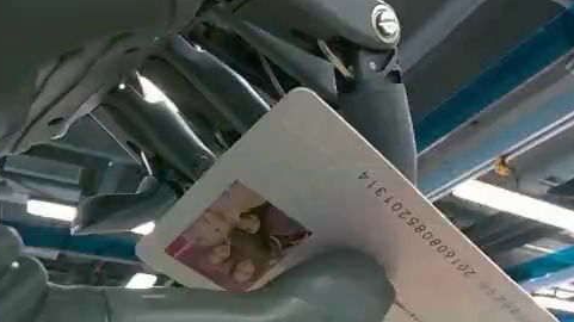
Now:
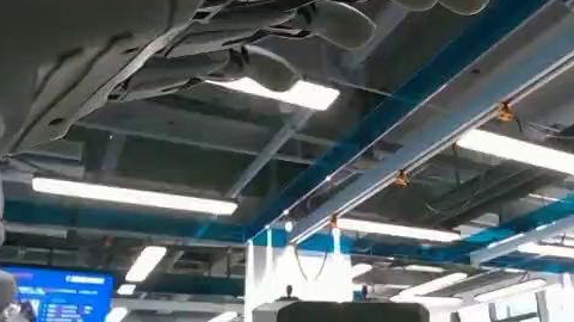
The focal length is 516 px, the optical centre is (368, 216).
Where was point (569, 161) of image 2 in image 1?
[564, 216]
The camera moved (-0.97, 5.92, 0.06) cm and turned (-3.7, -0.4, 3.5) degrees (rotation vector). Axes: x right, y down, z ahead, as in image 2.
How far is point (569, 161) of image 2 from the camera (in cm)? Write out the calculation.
Match in image 1: (564, 216)
Lens distortion: small
Corrected for the turn = (564, 216) rotated by (3.7, 0.4, -3.5) degrees = (567, 170)
Shift in y = 170 − 161 = 9 px, too small to triangulate
Depth by eye ≈ 305.2 cm
